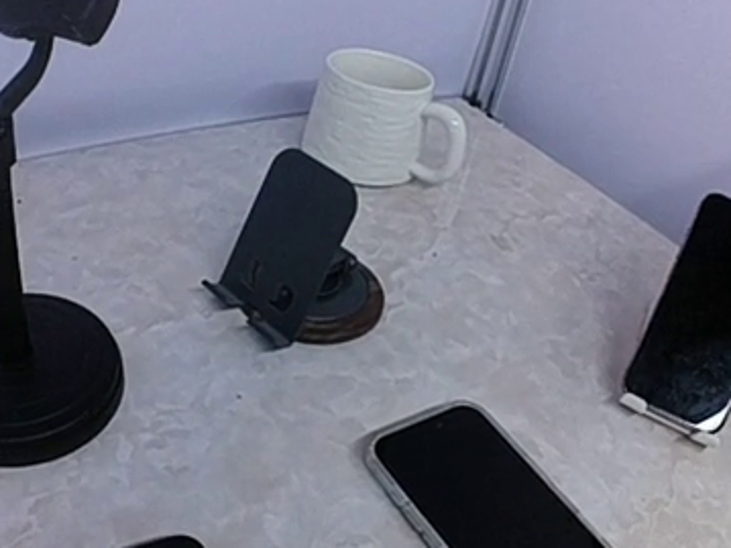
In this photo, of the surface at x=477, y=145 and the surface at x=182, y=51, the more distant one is the surface at x=477, y=145.
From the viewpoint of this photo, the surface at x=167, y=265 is 17.6 in away.
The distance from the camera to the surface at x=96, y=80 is 21.6 in.
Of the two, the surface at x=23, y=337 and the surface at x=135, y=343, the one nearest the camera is the surface at x=23, y=337.
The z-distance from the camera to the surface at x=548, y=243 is 22.2 in.
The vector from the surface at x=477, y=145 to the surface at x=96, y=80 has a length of 14.2 in.
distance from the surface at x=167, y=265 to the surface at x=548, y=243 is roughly 11.7 in
